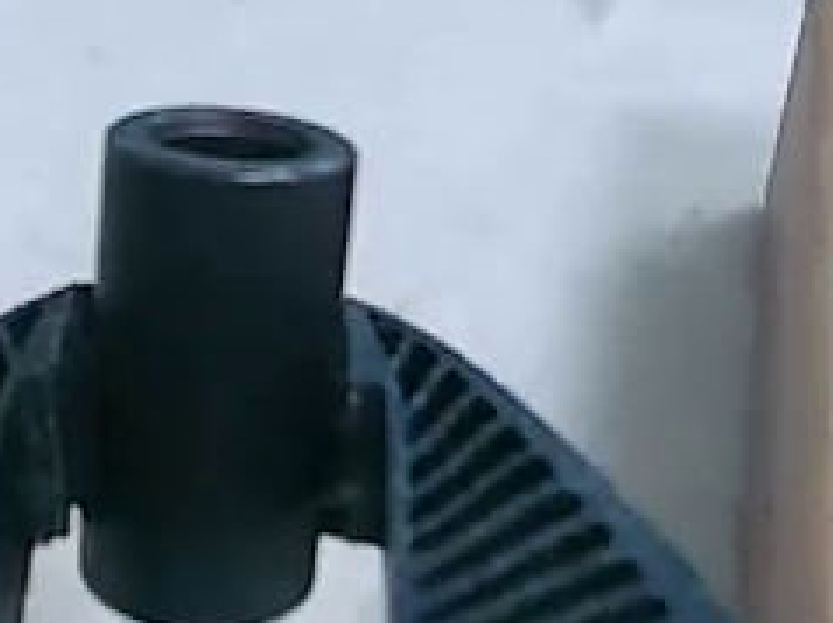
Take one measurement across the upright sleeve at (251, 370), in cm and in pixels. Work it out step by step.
Physical span ≈ 1.9 cm
Endpoints: (100, 362), (341, 376)
Span in pixels = sqrt((341 - 100)^2 + (376 - 362)^2) = 241 px
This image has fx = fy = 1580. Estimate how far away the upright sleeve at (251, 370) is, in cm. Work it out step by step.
Distance from the camera = focal length * physical span / span in pixels = 1580 * 1.9 / 241 = 12.5 cm
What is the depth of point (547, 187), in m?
0.29
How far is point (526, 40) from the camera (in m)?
0.33
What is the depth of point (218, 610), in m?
0.13
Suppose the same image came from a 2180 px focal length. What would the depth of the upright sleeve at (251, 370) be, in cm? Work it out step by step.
Distance from the camera = focal length * physical span / span in pixels = 2180 * 1.9 / 241 = 17.2 cm
